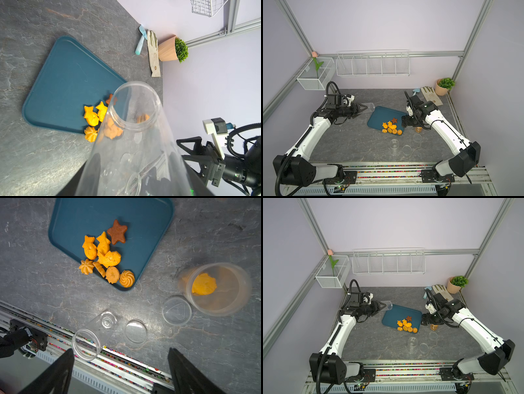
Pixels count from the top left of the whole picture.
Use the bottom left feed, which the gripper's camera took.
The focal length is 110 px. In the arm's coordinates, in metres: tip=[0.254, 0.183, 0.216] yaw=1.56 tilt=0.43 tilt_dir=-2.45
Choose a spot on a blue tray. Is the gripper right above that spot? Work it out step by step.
Blue tray: pixel (82, 213)
Spot straight below the gripper: (143, 302)
Error right in the picture ≈ -0.174 m
Error up in the picture ≈ 0.224 m
Picture right, in the arm's axes = (cos(yaw), sin(yaw)) = (cos(1.56), sin(1.56)) = (0.011, 1.000)
Picture up, in the arm's axes = (-sin(yaw), cos(yaw)) = (-1.000, 0.011)
Move = error right * picture right + error up * picture up = -0.174 * (0.011, 1.000) + 0.224 * (-1.000, 0.011) = (-0.226, -0.172) m
New position = tip + move = (0.254, 0.183) + (-0.226, -0.172) = (0.028, 0.011) m
Length of the move = sqrt((-0.226)^2 + (-0.172)^2) = 0.284 m
Lined up (within 0.02 m)? 0.284 >= 0.02, so no
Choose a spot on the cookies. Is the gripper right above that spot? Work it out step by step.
Cookies: pixel (107, 253)
Spot straight below the gripper: (143, 302)
Error right in the picture ≈ -0.091 m
Error up in the picture ≈ 0.116 m
Picture right, in the arm's axes = (cos(yaw), sin(yaw)) = (cos(1.56), sin(1.56)) = (0.011, 1.000)
Picture up, in the arm's axes = (-sin(yaw), cos(yaw)) = (-1.000, 0.011)
Move = error right * picture right + error up * picture up = -0.091 * (0.011, 1.000) + 0.116 * (-1.000, 0.011) = (-0.117, -0.090) m
New position = tip + move = (0.254, 0.183) + (-0.117, -0.090) = (0.137, 0.093) m
Length of the move = sqrt((-0.117)^2 + (-0.090)^2) = 0.148 m
Lined up (within 0.02 m)? 0.148 >= 0.02, so no
